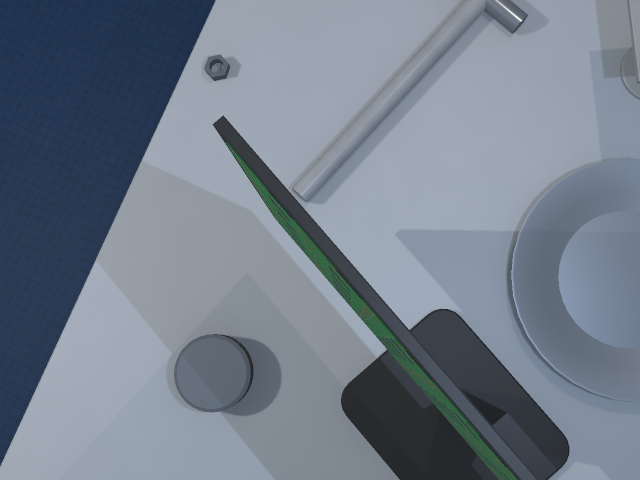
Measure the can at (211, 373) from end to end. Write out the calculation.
Real span ≈ 8.7 cm
Endpoints: (174, 373), (253, 373)
Span in pixels = 253 - 174 = 79 px
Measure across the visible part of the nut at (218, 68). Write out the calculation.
Real span ≈ 3.1 cm
Endpoints: (208, 57), (226, 76)
Span in pixels = √((226 - 208)² + (76 - 57)²) = 26 px
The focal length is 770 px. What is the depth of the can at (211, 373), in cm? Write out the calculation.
Depth = focal length · real span / span in pixels = 770 · 8.7 / 79 = 84.8 cm
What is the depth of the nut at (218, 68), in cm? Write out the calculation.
Depth = focal length · real span / span in pixels = 770 · 3.1 / 26 = 91.8 cm
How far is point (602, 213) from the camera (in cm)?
88.3
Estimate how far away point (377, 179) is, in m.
0.903
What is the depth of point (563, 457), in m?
0.848
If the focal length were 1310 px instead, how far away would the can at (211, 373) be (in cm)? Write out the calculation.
Depth = focal length · real span / span in pixels = 1310 · 8.7 / 79 = 144.3 cm
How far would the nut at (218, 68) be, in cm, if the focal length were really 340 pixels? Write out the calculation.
Depth = focal length · real span / span in pixels = 340 · 3.1 / 26 = 40.5 cm
